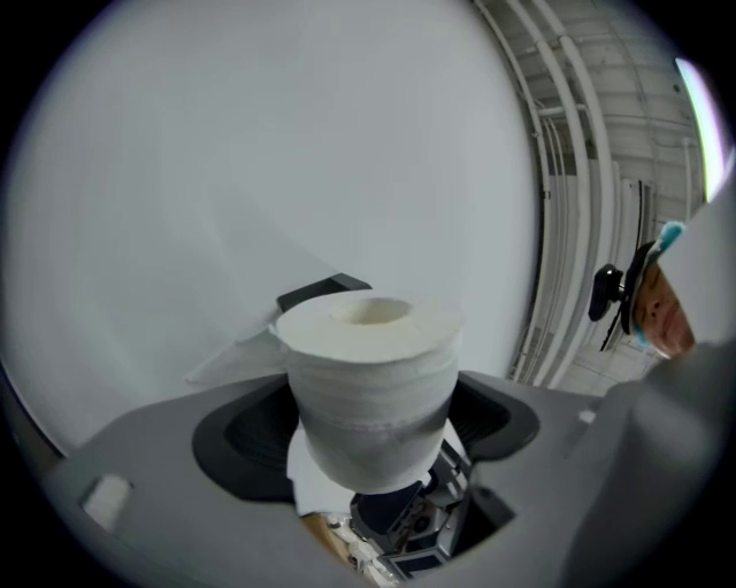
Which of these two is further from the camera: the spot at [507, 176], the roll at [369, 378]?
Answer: The spot at [507, 176].
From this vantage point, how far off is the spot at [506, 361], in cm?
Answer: 110.7 centimetres.
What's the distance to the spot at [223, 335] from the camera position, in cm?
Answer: 17.9 centimetres.
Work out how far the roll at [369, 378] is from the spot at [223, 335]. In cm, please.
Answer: 22.5 centimetres.
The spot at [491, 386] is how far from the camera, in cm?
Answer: 6.1 centimetres.
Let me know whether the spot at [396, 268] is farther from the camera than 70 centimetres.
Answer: No.
